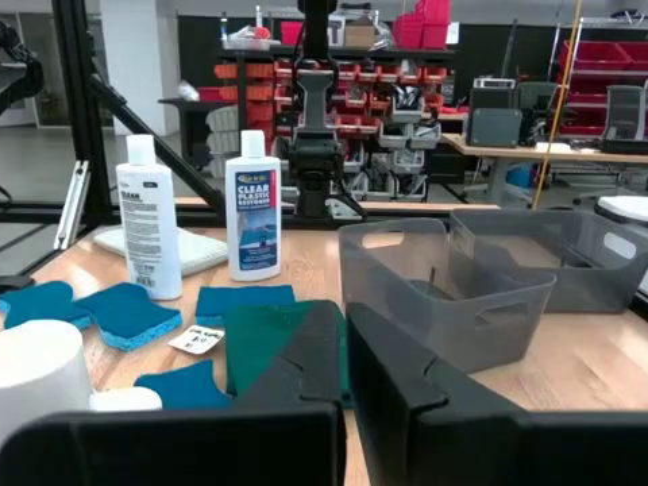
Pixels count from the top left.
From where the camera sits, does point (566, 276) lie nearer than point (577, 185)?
yes
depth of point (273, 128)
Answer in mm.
Somewhere near 2457 mm.
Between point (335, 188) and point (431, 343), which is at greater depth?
Point (335, 188) sits farther back.
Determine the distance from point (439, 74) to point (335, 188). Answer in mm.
It's about 1579 mm.
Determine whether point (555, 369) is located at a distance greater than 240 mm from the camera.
yes
